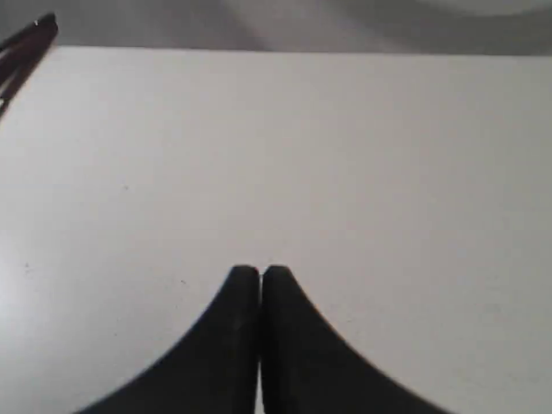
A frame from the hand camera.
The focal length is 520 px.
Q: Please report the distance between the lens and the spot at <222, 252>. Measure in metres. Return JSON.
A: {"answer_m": 0.413}
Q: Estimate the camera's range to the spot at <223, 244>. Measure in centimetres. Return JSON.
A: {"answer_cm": 41.8}
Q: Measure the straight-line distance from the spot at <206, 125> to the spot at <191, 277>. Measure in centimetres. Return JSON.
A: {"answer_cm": 17.2}
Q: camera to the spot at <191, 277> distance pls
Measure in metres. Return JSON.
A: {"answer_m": 0.397}
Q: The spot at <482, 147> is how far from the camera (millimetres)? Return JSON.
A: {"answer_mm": 504}
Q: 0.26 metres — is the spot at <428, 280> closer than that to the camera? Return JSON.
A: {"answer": false}
